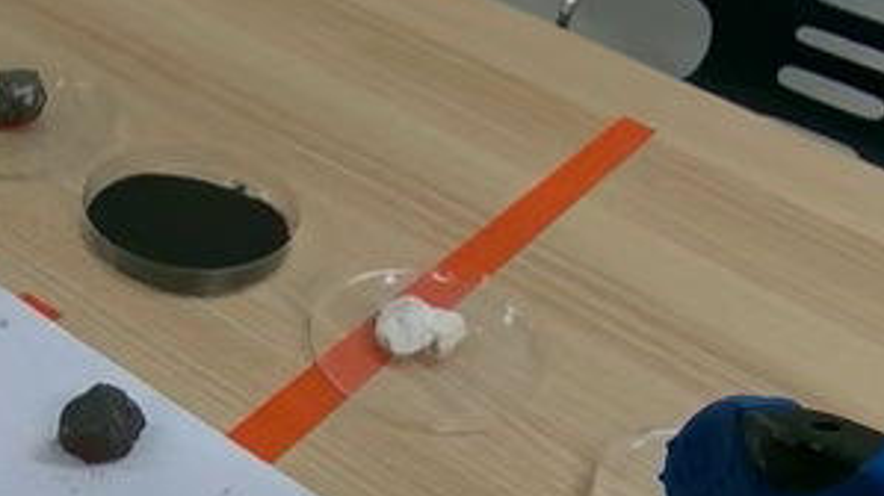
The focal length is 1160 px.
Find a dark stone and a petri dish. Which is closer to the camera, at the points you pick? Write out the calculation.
Dark stone: at (102, 426), depth ≈ 37.6 cm
Petri dish: at (462, 391), depth ≈ 43.6 cm
Compare the depths: 37.6 < 43.6
Closer to the camera: dark stone
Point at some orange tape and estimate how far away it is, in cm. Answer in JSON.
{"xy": [311, 397], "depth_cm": 42.2}
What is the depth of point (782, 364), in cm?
47.5
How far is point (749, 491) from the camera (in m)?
0.10
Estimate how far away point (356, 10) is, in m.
0.64
